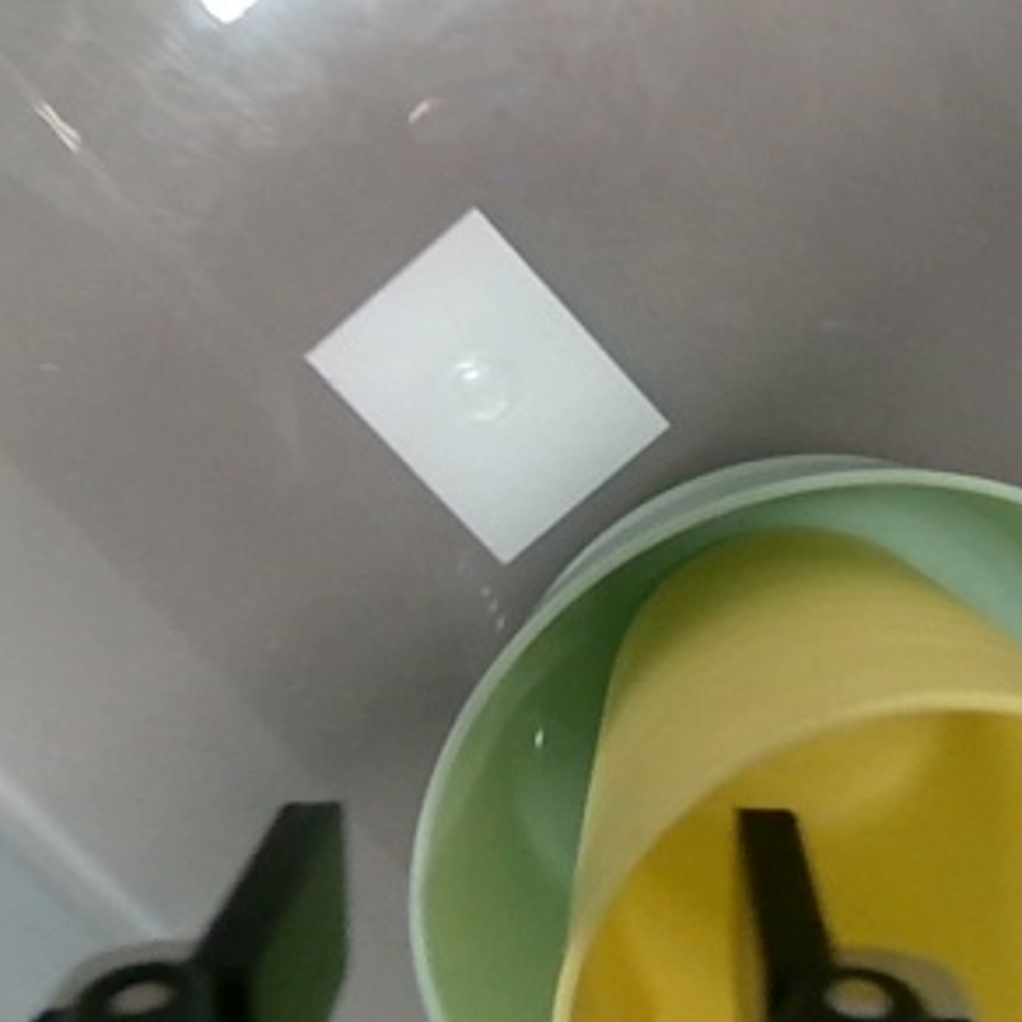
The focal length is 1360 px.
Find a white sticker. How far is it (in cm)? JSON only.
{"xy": [488, 379], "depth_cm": 20.9}
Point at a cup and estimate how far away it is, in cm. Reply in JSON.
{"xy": [964, 862], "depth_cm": 19.9}
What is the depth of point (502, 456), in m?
0.212
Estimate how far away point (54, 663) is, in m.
0.214
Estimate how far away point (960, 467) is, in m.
0.218
